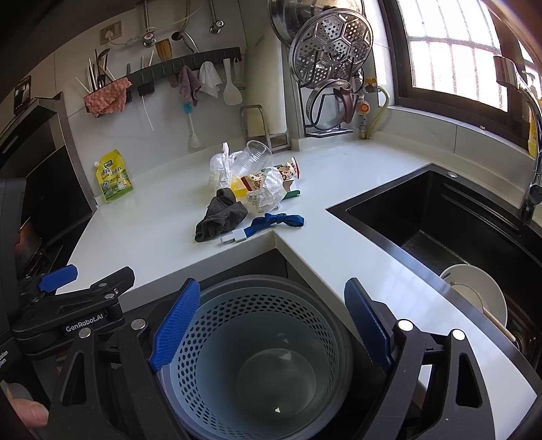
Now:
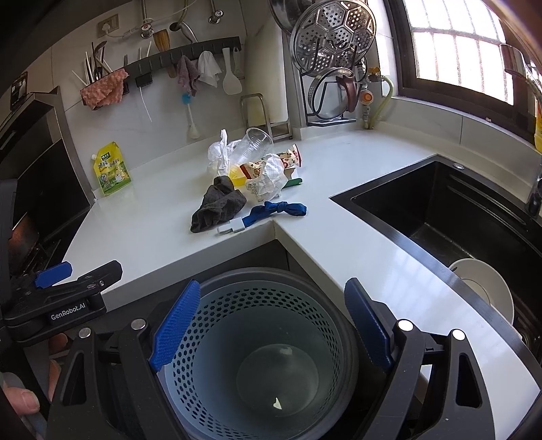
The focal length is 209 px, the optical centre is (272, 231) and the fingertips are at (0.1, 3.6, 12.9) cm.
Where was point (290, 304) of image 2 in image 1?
[289, 309]
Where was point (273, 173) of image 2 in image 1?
[273, 186]
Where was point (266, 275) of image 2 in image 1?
[266, 282]
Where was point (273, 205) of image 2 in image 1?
[272, 217]
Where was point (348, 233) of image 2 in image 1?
[343, 243]
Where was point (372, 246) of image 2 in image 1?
[367, 255]
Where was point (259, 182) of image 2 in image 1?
[259, 194]
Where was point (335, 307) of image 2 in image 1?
[331, 312]
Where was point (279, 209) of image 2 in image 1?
[278, 220]
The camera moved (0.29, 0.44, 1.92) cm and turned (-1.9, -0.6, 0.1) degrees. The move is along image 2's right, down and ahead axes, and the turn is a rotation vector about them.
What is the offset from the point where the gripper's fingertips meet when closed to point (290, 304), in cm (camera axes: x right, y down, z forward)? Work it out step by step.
Same point in image 1: (289, 309)
Lens distortion: small
Without the rotation = (289, 309) rotated by (1.9, 0.6, -0.1) degrees = (291, 301)
Shift in y = 301 − 304 = -3 px, too small to triangulate
Depth ≈ 32.2 cm
Right of the camera ≈ 3.0 cm
Down from the camera ≈ 11.9 cm
Offset = (right, down, depth) − fingertips = (3.0, 11.9, 32.2) − (0.1, 3.6, 12.9) = (2.9, 8.3, 19.3) cm
Between the fingers? no
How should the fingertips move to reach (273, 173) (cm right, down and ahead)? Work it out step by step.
Same point in image 1: (273, 186)
Lens distortion: small
Without the rotation = (273, 186) rotated by (1.9, 0.6, -0.1) degrees = (275, 179)
Shift in y = 179 − 173 = 6 px, too small to triangulate
Depth ≈ 31.2 cm
Right of the camera ≈ 0.3 cm
Down from the camera ≈ -8.8 cm
Offset = (right, down, depth) − fingertips = (0.3, -8.8, 31.2) − (0.1, 3.6, 12.9) = (0.2, -12.4, 18.3) cm
Between the fingers? no
